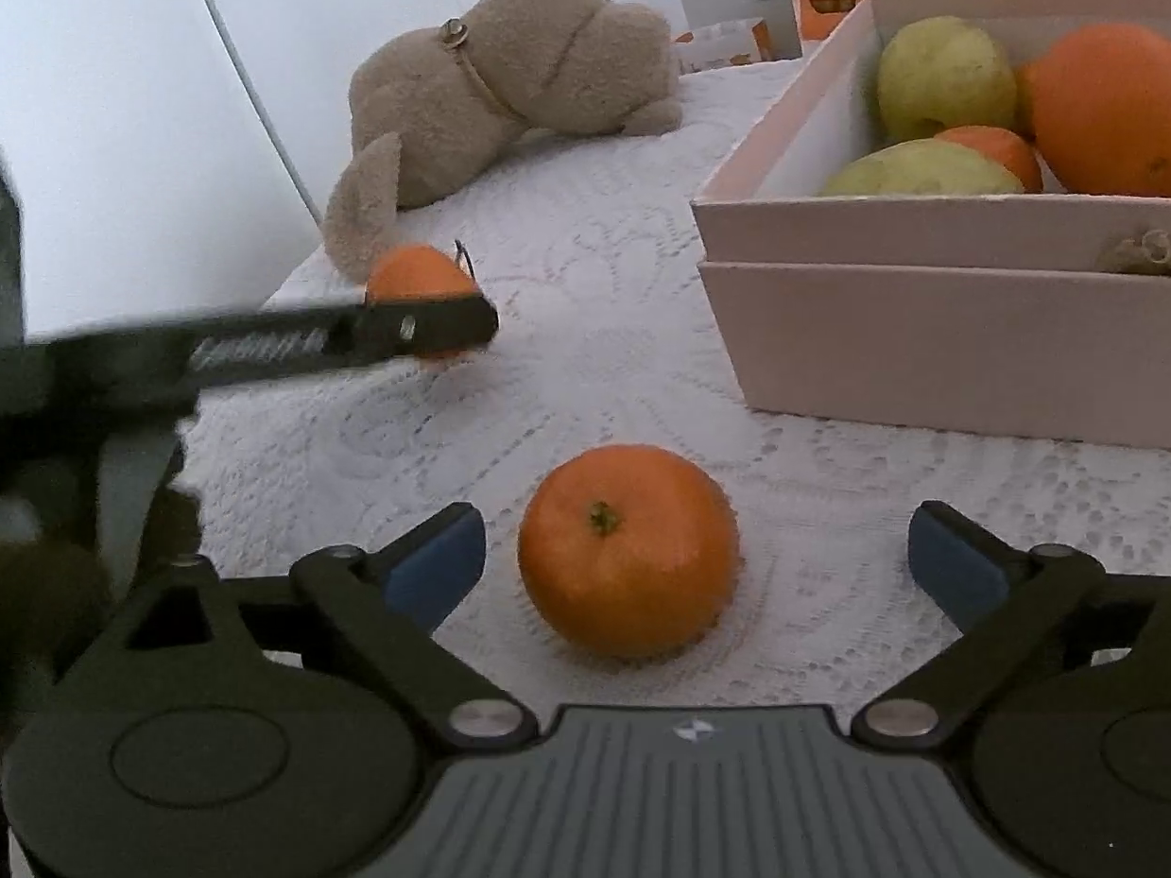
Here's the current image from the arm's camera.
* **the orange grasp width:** 4.5 centimeters
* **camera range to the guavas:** 23.9 centimeters
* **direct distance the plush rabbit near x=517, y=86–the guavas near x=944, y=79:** 24.8 centimeters
